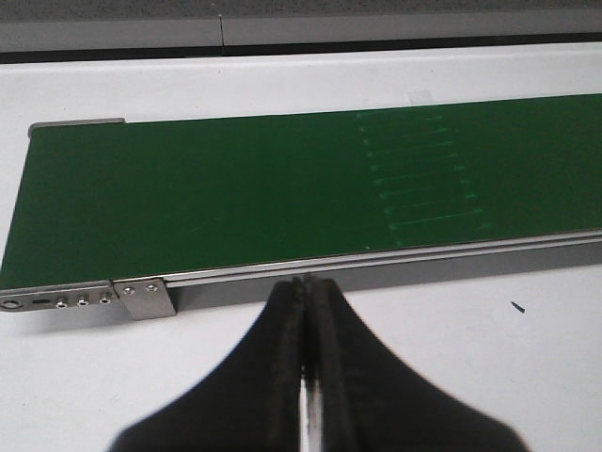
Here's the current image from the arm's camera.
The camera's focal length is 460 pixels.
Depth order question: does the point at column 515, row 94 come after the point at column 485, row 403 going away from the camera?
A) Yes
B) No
A)

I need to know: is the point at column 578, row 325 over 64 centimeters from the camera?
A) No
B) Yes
A)

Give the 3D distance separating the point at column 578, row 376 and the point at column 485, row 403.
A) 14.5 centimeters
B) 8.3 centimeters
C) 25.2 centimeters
B)

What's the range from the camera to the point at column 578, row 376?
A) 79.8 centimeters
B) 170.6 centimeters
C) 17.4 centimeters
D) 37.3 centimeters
D)

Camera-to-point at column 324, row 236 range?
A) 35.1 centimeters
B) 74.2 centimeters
A)

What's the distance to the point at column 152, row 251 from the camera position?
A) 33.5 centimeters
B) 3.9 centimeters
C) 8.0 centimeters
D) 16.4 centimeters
A)

